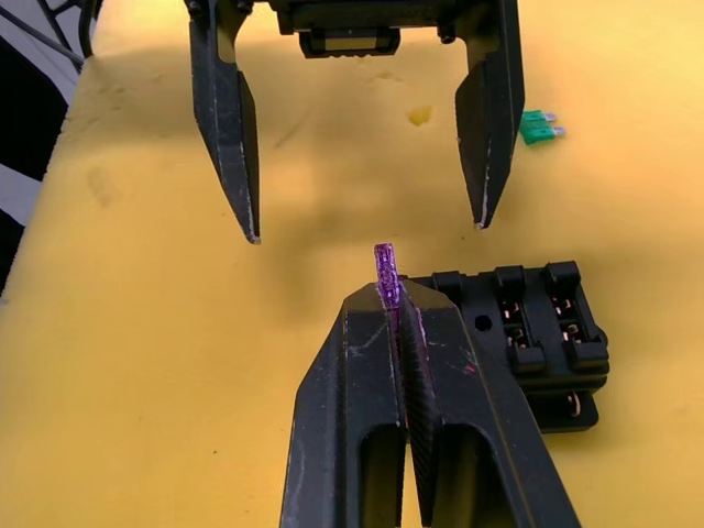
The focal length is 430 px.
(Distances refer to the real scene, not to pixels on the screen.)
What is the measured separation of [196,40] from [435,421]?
0.13 m

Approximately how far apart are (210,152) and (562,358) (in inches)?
4.61

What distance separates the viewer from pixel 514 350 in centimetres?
11.3

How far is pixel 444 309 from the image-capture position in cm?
7.8

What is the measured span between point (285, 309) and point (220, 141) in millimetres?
62

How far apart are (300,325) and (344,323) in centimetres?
7.9

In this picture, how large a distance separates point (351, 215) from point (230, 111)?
0.206ft

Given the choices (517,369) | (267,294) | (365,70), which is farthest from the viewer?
(365,70)

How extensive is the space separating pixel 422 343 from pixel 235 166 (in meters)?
0.09

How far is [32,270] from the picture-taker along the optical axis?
0.18m

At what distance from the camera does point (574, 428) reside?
121 millimetres

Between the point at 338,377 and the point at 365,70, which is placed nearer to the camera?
the point at 338,377

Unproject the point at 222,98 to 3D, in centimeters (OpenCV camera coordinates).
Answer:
(-4.0, -5.0, 13.3)

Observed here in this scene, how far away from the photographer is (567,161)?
175 mm

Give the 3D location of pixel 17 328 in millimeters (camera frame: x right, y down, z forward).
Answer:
(-133, 27, 169)

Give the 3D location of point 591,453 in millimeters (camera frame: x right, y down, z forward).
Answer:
(69, 56, 122)

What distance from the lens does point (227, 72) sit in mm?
134

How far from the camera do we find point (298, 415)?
0.211ft

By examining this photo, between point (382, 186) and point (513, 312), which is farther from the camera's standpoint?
point (382, 186)

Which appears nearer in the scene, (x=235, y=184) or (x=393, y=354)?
(x=393, y=354)

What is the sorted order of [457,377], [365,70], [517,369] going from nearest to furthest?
1. [457,377]
2. [517,369]
3. [365,70]

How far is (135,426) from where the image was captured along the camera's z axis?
14.0 centimetres

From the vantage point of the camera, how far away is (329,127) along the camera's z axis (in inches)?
8.04
